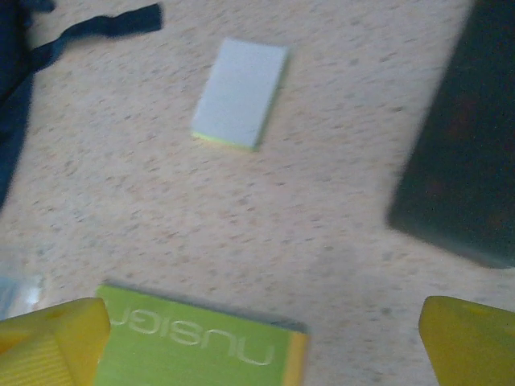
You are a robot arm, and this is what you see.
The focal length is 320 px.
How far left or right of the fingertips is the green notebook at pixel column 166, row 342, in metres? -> 0.061 metres left to line up with the green notebook at pixel column 166, row 342.
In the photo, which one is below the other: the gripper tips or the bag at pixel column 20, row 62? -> In the photo, the gripper tips are below the bag at pixel column 20, row 62.
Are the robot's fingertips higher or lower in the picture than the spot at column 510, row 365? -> In the picture, the robot's fingertips appear higher than the spot at column 510, row 365.
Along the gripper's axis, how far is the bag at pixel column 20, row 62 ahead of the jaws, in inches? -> Something like 9.1 inches.
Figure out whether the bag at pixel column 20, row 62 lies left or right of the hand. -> I'd say left.
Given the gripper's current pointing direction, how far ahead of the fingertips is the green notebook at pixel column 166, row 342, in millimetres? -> Around 71 millimetres forward.
